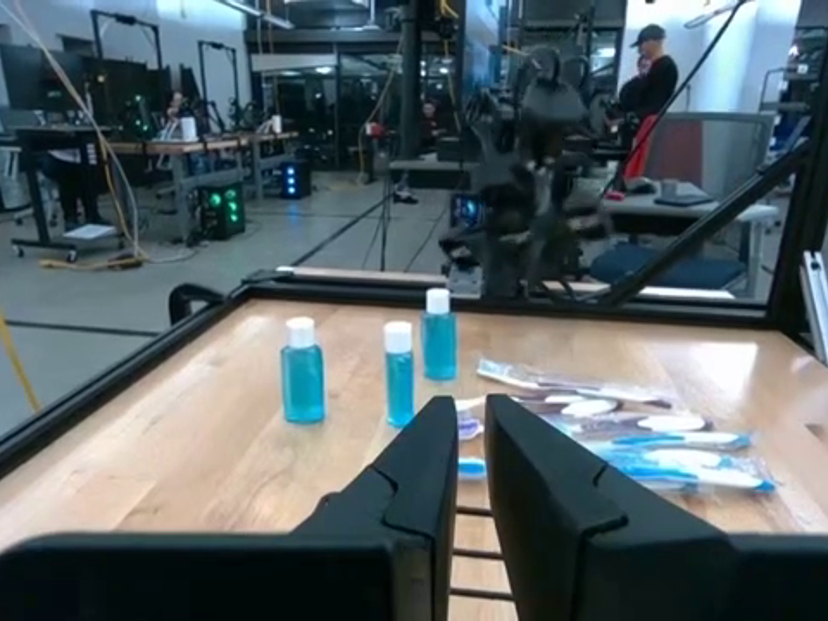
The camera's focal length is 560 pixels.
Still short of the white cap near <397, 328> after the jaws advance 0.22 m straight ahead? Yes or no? Yes.
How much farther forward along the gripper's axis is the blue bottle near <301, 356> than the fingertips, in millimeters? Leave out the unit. 328
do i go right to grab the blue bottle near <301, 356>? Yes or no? No.
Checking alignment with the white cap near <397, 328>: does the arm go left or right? left
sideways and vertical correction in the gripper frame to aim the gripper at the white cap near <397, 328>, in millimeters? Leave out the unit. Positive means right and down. (-25, 109)
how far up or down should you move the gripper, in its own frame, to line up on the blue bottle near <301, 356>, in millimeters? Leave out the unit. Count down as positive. 134
